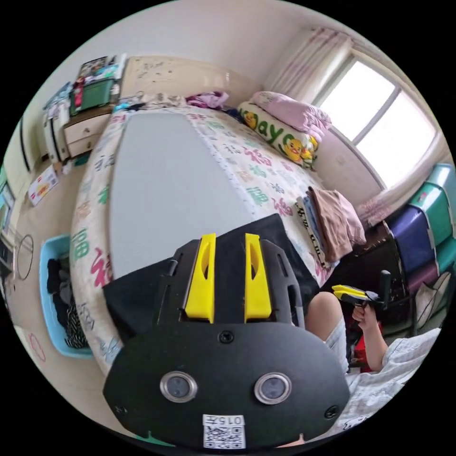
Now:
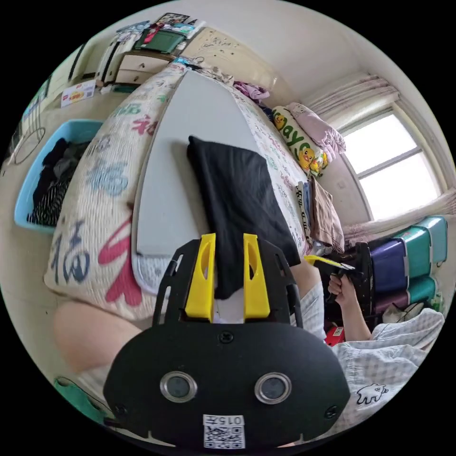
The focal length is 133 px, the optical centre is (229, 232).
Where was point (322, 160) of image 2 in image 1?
[312, 144]
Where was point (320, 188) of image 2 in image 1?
[323, 192]
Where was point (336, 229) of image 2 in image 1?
[352, 223]
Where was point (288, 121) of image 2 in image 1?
[259, 117]
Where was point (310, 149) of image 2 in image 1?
[295, 139]
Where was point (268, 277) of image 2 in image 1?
on the gripper
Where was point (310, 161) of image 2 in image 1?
[300, 152]
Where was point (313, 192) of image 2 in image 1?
[317, 206]
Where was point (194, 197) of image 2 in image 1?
hidden
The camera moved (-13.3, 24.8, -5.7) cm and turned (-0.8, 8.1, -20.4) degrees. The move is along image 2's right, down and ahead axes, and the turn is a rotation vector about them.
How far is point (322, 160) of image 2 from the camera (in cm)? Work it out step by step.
In image 1: (312, 144)
Lens distortion: too large to triangulate
Depth ≈ 114.9 cm
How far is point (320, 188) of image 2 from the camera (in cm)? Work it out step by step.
In image 1: (323, 192)
Lens distortion: too large to triangulate
Depth ≈ 73.4 cm
